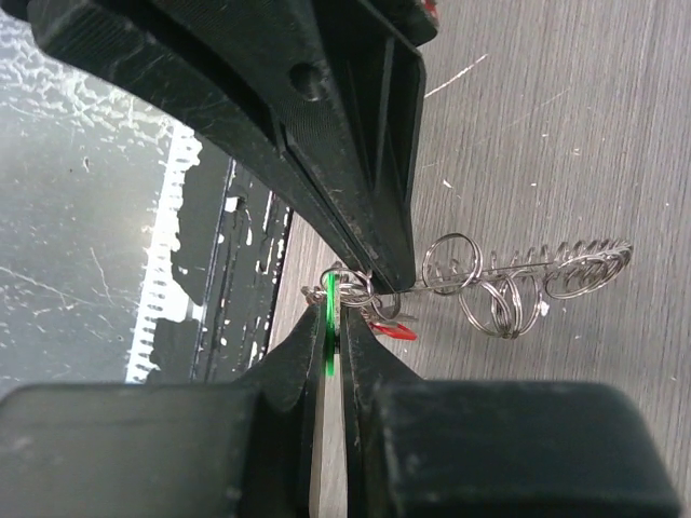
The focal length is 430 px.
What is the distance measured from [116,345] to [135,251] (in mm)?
87

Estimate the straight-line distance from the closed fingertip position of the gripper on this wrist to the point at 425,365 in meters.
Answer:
0.17

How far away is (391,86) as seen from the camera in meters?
0.14

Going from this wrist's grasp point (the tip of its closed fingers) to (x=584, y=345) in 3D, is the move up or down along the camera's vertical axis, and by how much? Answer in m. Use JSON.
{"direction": "down", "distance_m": 0.035}

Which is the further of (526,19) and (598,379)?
(526,19)

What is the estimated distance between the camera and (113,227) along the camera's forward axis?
1.285ft

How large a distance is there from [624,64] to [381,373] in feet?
0.99

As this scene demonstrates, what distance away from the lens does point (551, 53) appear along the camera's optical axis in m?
0.29

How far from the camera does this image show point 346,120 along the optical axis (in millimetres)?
105

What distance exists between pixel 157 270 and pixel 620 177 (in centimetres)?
36.3

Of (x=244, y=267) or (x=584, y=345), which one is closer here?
(x=584, y=345)

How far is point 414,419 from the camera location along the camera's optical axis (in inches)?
1.35

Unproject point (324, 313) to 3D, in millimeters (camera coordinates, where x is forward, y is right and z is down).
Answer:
(135, -5, 16)

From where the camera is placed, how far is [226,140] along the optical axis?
0.11 meters

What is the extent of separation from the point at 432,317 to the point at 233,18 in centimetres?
25.0

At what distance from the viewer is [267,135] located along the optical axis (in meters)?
0.11

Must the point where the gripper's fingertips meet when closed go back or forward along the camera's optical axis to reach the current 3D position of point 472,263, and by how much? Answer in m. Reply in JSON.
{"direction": "forward", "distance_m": 0.145}

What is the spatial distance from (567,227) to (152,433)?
11.76 inches

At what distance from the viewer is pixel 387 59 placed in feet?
0.41

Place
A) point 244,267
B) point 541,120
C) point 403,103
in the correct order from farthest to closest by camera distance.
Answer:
1. point 244,267
2. point 541,120
3. point 403,103

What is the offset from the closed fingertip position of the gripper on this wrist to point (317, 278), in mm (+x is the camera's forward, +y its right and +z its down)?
(180, -15, -6)

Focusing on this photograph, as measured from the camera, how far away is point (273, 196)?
0.35 meters

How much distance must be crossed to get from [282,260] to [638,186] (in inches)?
9.91

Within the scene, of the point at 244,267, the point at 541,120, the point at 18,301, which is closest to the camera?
the point at 541,120

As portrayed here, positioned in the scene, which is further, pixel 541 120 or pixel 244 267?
pixel 244 267

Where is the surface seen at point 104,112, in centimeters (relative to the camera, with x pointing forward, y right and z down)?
(40.6, -22.8, -14.6)

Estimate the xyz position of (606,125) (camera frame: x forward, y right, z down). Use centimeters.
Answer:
(27.6, 17.5, -9.1)
